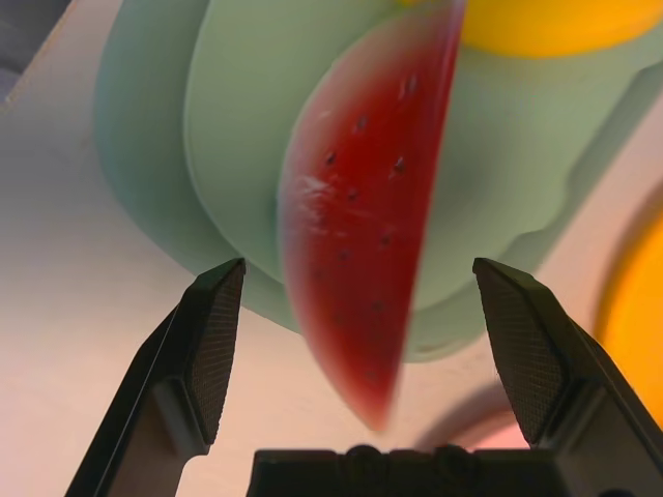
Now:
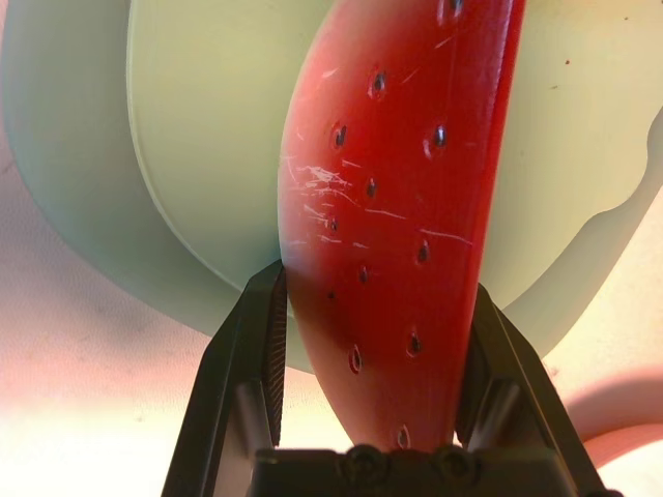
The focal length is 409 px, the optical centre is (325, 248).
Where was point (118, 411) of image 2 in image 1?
[128, 348]
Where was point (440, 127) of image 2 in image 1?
[401, 159]
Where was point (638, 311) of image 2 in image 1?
hidden
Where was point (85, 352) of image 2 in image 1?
[108, 296]
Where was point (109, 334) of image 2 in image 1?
[129, 284]
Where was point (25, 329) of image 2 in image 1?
[63, 273]
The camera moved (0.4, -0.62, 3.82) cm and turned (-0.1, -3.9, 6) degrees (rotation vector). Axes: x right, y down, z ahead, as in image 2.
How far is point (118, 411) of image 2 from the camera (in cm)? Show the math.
Match in image 1: (128, 348)
Lens distortion: small
Without the rotation = (128, 348) rotated by (0.1, 3.9, -6) degrees = (172, 362)
Shift in x = 172 - 118 = 54 px
Pixels from centre = 172 - 325 = -153 px
Depth = (focal length * move right - pixels from centre * move ahead) / shift = (409 * 0.4 - (-153) * 3.82) / 54 = (163.6 - (-584.46)) / 54 = 748.06 / 54 = 13.9 cm
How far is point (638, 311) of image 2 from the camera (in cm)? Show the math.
Match in image 1: hidden, so can't triangulate
Depth: about 17.6 cm
